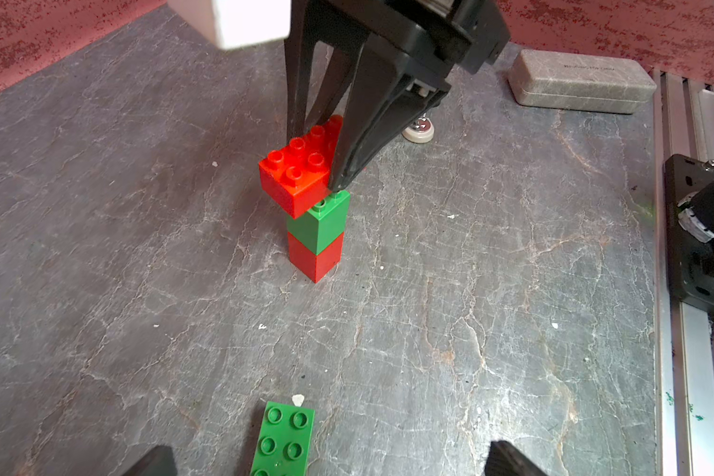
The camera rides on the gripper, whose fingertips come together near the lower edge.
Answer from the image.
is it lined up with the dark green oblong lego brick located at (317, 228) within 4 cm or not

yes

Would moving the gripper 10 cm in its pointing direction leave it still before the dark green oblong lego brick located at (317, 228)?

yes

